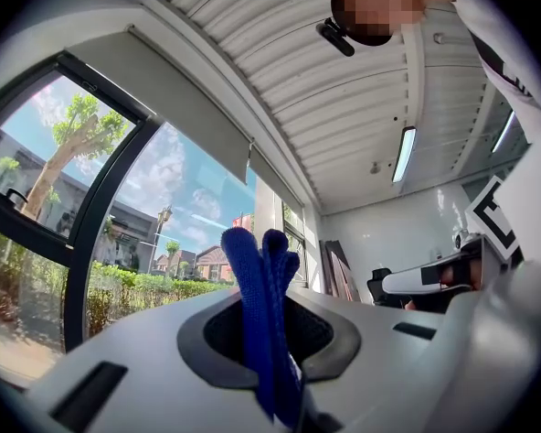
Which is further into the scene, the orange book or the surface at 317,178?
not in this picture
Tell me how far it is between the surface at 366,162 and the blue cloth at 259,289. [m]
2.93
